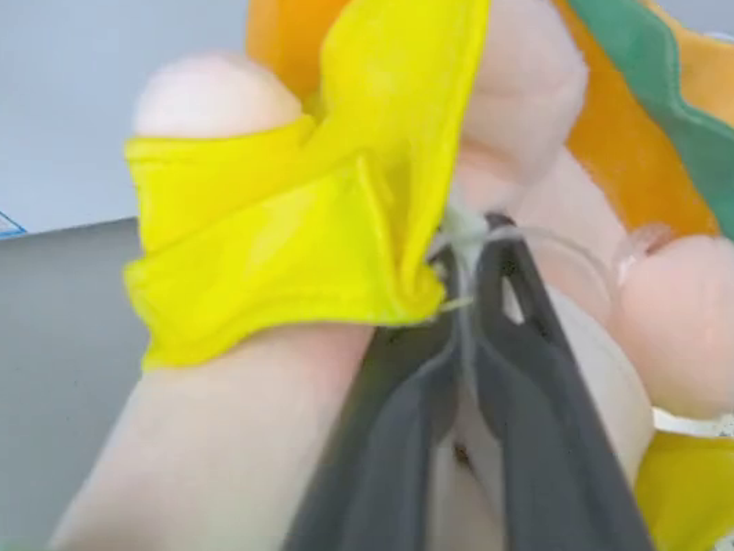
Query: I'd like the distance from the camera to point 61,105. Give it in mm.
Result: About 351 millimetres
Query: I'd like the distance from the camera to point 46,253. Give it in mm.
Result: About 499 millimetres
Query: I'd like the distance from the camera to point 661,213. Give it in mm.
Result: About 130 millimetres
